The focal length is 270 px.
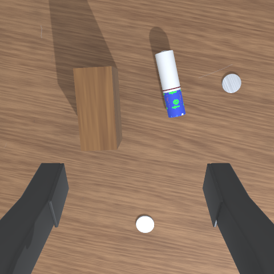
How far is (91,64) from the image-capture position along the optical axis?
0.922 feet

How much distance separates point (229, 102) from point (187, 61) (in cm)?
6.2

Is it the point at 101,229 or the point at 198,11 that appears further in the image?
the point at 101,229

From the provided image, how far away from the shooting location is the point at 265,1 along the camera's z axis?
0.26m

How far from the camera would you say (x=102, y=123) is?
245 millimetres

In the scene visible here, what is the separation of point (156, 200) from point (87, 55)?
177 mm

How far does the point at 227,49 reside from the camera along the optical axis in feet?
0.89

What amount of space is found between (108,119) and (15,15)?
150 millimetres

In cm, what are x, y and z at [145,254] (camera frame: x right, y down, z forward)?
(1.0, 14.2, 32.3)

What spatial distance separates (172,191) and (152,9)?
0.20 meters

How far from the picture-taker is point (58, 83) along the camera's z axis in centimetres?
28.7

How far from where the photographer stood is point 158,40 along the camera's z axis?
0.27m

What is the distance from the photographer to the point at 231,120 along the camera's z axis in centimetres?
28.6

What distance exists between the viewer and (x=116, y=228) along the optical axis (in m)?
0.32

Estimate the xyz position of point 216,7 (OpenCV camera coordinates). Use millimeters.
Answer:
(79, -129, 264)
